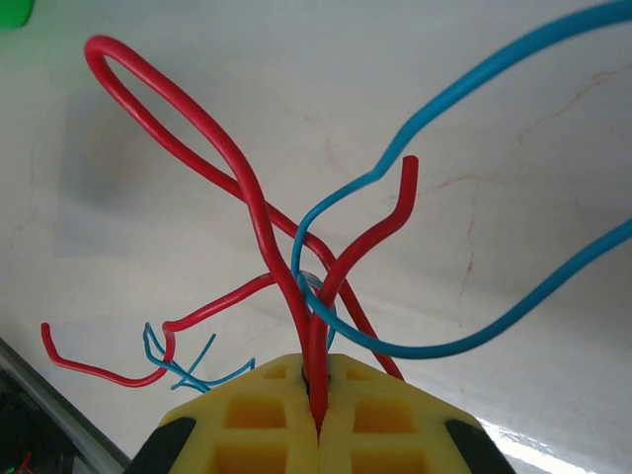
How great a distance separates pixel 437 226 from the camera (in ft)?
0.517

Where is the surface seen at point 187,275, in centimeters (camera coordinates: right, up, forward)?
(-8.4, -2.5, 25.5)

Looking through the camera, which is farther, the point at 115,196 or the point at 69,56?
the point at 69,56

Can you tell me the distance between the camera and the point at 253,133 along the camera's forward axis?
0.221m

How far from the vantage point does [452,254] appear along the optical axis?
0.154 metres

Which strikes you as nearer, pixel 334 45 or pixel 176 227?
pixel 334 45

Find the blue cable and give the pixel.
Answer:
(452, 93)

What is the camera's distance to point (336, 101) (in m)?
0.187

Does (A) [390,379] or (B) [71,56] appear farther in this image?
(B) [71,56]

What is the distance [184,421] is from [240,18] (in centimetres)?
23.0

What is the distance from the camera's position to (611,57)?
0.125m

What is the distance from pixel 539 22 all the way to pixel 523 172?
0.175ft

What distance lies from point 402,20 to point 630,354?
0.152 m

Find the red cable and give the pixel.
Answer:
[257, 207]

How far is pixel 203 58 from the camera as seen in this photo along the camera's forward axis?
0.811 ft

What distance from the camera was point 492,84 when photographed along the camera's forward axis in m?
0.146

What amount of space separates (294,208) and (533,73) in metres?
0.118

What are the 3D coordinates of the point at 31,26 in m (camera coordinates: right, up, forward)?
(-0.312, 0.232, 0.424)

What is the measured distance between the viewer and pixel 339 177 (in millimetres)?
186
